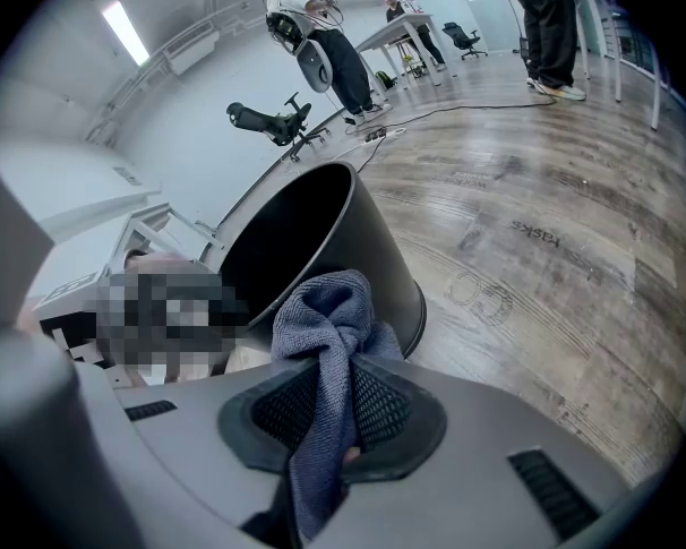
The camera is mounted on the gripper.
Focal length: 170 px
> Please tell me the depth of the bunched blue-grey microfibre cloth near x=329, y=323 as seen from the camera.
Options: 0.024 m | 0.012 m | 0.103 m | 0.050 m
0.103 m
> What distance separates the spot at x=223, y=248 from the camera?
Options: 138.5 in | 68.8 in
68.8 in
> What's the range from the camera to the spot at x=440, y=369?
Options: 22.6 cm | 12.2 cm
22.6 cm
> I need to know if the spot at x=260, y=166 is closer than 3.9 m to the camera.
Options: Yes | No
Yes
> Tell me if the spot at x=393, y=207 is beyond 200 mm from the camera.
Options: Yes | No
Yes
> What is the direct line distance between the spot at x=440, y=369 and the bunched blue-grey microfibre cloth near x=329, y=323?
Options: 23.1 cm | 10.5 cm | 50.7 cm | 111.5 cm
23.1 cm
